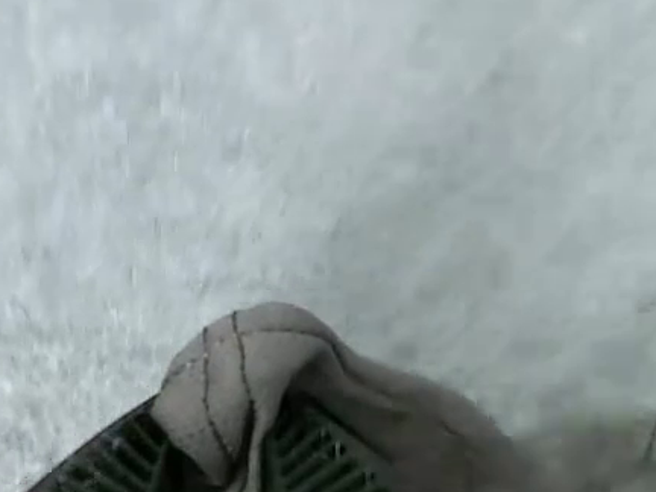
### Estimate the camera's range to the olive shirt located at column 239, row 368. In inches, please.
4.5 inches from the camera.

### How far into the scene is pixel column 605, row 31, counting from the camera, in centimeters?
I'd say 32.1 centimeters.

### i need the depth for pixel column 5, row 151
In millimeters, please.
Pixel column 5, row 151 sits about 259 millimeters away.

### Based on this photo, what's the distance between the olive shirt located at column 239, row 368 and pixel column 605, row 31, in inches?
My estimate is 10.7 inches.

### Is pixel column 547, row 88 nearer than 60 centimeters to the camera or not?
yes

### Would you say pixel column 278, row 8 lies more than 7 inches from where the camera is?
yes

